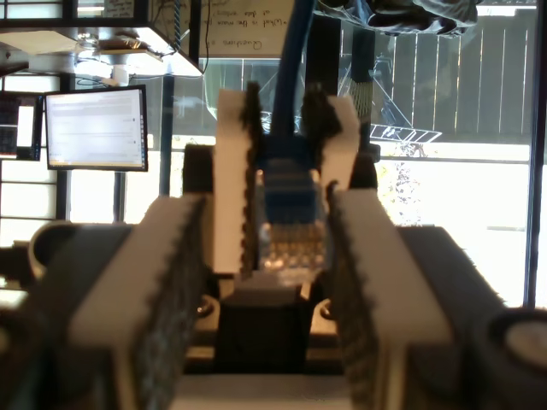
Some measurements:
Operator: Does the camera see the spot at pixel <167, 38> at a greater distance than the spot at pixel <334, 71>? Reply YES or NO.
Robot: NO
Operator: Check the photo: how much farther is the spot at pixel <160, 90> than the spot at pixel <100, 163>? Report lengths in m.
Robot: 0.58 m
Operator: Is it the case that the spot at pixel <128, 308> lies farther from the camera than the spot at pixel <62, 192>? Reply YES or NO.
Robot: NO
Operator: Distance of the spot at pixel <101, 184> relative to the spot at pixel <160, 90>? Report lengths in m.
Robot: 0.53 m
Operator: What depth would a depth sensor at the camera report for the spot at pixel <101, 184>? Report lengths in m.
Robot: 2.47 m
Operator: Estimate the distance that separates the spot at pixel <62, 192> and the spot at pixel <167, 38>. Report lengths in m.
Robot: 1.14 m
